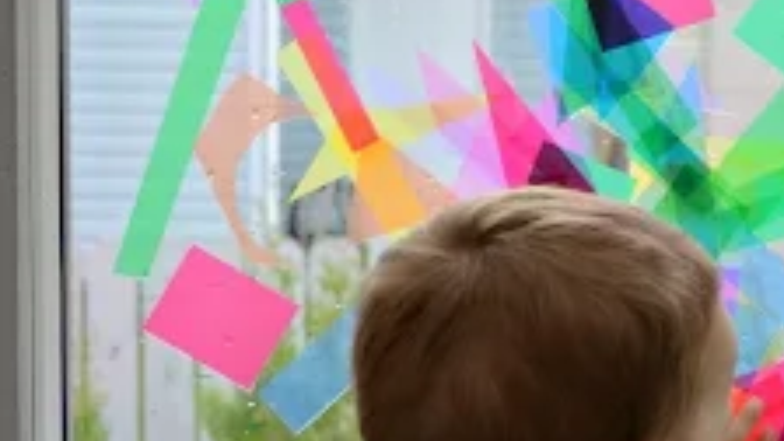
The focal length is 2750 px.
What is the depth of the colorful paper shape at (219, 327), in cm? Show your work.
Edge pixels: (165, 284), (277, 351)
True size ≈ 9.2 cm
Apparent size = sqrt((277 - 165)^2 + (351 - 284)^2) = 131 px
Distance from the camera = focal length * true size / apparent size = 2750 * 9.2 / 131 = 193.1 cm
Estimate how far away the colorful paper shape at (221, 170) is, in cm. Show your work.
Edge pixels: (272, 87), (246, 259)
True size ≈ 12.3 cm
Apparent size = sqrt((272 - 246)^2 + (259 - 87)^2) = 174 px
Distance from the camera = focal length * true size / apparent size = 2750 * 12.3 / 174 = 194.4 cm
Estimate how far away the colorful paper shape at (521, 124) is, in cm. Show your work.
Edge pixels: (474, 46), (593, 189)
True size ≈ 13.2 cm
Apparent size = sqrt((593 - 474)^2 + (189 - 46)^2) = 186 px
Distance from the camera = focal length * true size / apparent size = 2750 * 13.2 / 186 = 195.2 cm
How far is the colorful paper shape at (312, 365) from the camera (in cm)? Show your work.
Edge pixels: (265, 407), (354, 318)
True size ≈ 9.0 cm
Apparent size = sqrt((354 - 265)^2 + (407 - 318)^2) = 126 px
Distance from the camera = focal length * true size / apparent size = 2750 * 9.0 / 126 = 196.4 cm
